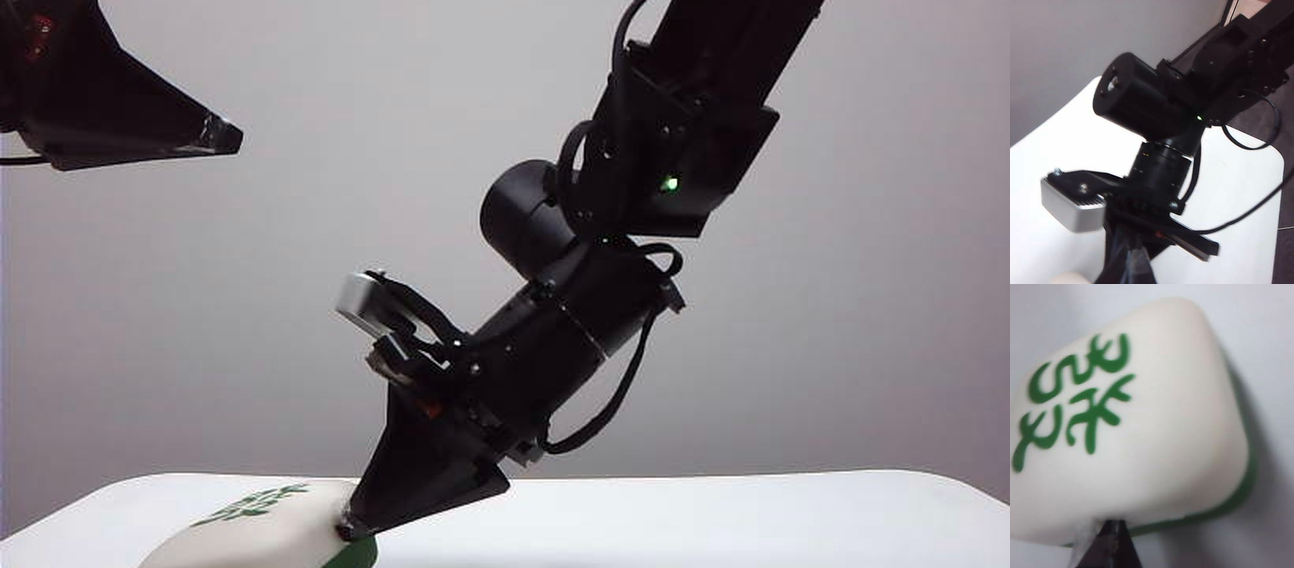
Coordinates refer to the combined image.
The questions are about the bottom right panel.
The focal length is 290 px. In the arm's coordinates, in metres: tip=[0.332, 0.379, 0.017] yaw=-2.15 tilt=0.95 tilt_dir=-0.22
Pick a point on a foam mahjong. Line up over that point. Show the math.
Foam mahjong: pixel (1126, 425)
Spot straight below the gripper: (1131, 524)
Offset right in the picture ~ 0.004 m
Offset up in the picture ~ 0.032 m
Picture right, in the arm's axes = (cos(yaw), sin(yaw)) = (cos(-2.15), sin(-2.15)) = (-0.547, -0.837)
Picture up, in the arm's axes = (-sin(yaw), cos(yaw)) = (0.837, -0.547)
Move = offset right * picture right + offset up * picture up = 0.004 * (-0.547, -0.837) + 0.032 * (0.837, -0.547) = (0.025, -0.021) m
New position = tip + move = (0.332, 0.379) + (0.025, -0.021) = (0.357, 0.358) m
Length of the move = sqrt(0.025**2 + (-0.021)**2) = 0.033 m
Lined up before moving (within 0.02 m)? 0.033 >= 0.02, so no
